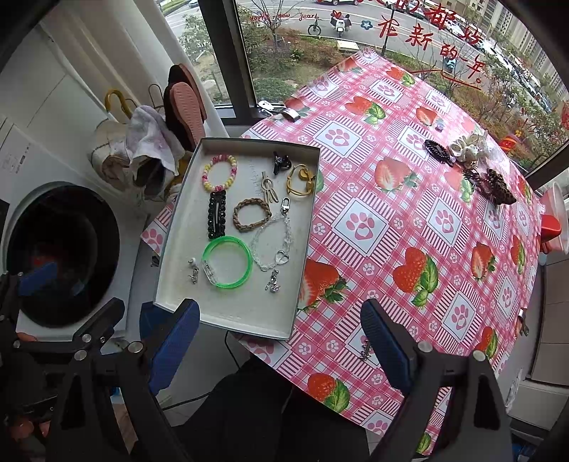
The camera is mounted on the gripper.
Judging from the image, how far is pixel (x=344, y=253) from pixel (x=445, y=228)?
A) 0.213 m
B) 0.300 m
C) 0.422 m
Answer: A
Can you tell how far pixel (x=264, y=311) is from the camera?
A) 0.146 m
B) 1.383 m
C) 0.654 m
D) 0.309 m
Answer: D
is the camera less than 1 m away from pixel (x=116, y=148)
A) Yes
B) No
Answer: A
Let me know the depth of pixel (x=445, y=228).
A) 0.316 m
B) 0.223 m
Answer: A
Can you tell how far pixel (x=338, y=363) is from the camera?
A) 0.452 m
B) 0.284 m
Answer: B
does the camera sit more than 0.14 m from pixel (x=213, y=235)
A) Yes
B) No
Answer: A
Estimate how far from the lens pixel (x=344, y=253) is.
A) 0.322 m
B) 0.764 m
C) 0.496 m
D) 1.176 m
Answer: A
